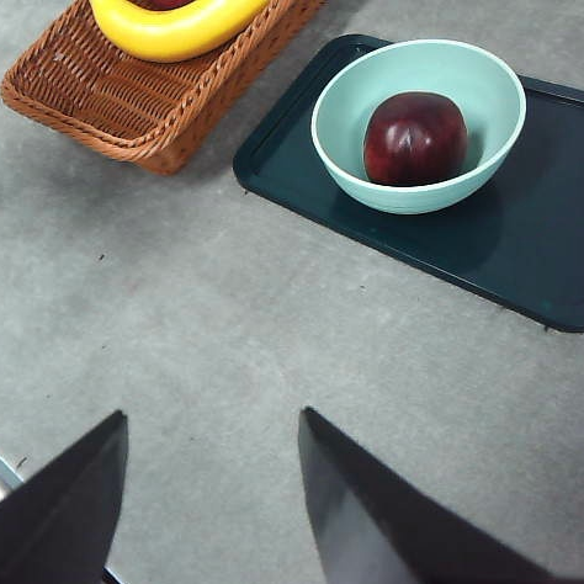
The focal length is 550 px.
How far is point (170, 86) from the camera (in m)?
0.486
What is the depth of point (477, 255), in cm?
33.9
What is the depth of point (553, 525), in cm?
26.8
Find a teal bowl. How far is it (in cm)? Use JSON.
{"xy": [339, 96], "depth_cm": 37.1}
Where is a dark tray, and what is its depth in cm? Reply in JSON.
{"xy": [532, 233], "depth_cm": 33.6}
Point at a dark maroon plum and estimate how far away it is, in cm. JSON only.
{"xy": [417, 138], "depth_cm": 32.8}
